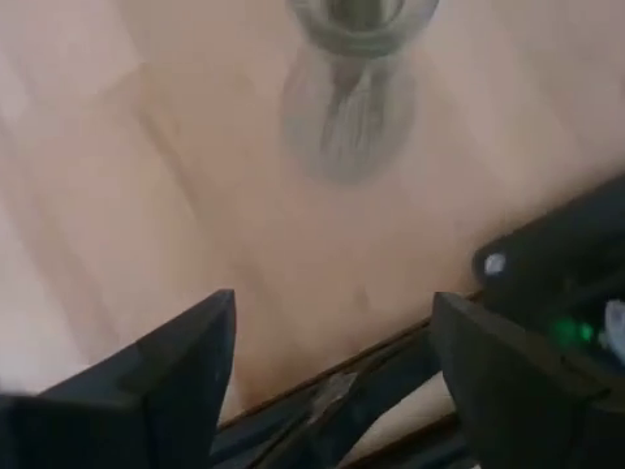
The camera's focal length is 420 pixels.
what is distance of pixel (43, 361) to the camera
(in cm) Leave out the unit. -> 25
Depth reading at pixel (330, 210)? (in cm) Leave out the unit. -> 24
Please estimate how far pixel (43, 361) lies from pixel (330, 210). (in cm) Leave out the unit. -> 20
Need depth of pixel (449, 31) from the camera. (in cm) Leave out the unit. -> 23
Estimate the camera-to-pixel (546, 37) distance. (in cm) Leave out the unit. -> 22
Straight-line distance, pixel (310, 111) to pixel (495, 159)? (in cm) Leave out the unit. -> 10
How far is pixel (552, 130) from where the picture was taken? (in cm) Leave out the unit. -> 23
